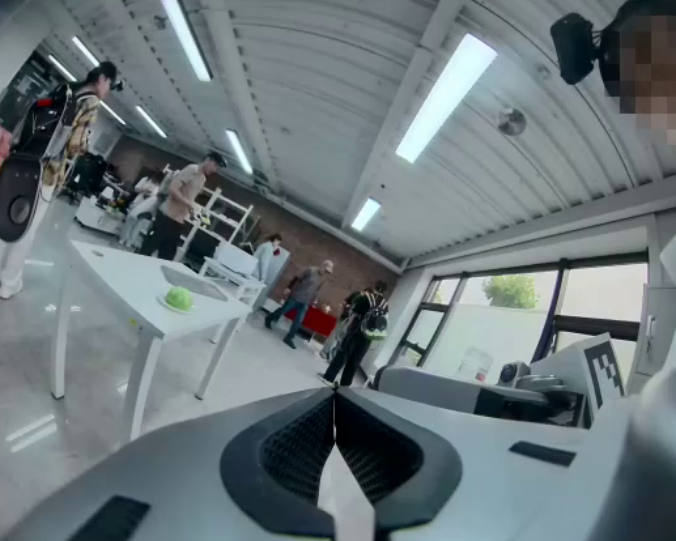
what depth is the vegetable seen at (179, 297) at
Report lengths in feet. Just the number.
1.8
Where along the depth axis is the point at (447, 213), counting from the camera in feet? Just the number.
8.4
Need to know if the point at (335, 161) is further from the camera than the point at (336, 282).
No
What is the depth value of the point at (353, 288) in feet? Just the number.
15.7
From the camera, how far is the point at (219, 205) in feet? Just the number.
14.8
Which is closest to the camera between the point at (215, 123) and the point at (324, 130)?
point at (324, 130)
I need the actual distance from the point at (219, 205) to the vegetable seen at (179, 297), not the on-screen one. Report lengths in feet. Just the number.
16.3
